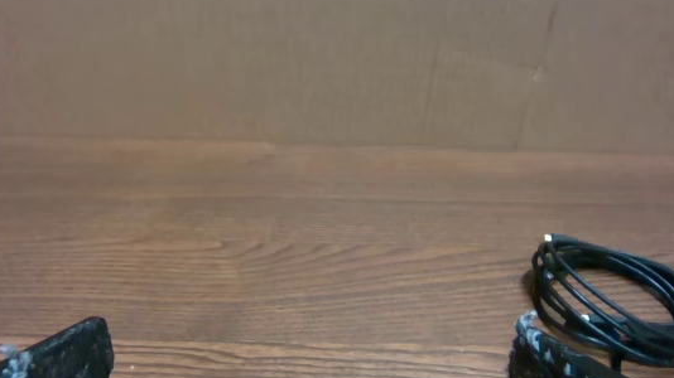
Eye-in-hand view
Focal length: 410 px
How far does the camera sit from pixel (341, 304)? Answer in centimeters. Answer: Roughly 33.4 centimeters
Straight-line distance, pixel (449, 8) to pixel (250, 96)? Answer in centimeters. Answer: Roughly 29.5 centimeters
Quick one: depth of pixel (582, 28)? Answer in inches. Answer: Roughly 22.4 inches
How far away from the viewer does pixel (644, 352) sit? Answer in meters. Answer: Roughly 0.297 meters
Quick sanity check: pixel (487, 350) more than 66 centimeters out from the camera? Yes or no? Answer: No
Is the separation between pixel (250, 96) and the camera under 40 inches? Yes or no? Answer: Yes
